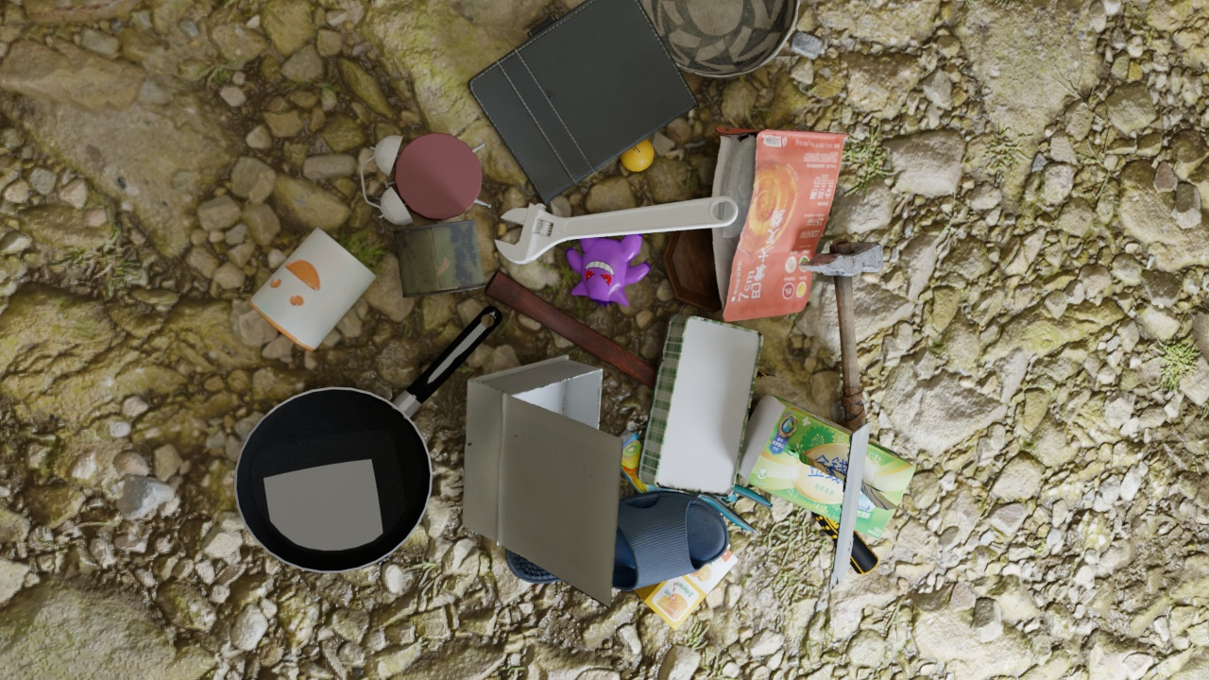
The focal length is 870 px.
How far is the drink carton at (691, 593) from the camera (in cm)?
107.2
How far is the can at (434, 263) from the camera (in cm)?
93.4
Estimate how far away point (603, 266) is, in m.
0.973
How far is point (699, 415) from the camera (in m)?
0.993
